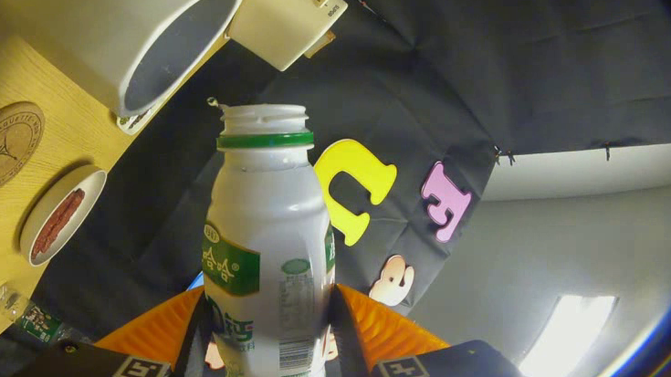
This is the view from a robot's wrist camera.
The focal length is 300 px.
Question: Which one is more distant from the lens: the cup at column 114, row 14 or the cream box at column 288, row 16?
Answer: cream box

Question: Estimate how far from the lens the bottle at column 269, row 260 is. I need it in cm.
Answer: 10.0

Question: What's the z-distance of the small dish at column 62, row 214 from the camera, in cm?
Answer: 29.0

